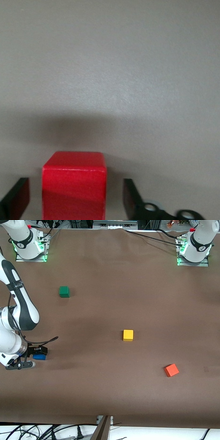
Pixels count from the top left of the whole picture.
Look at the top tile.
Prompt: Give the distance from the end effector fingertips to the red block near (74, 186).
Response: It measures 28 millimetres.

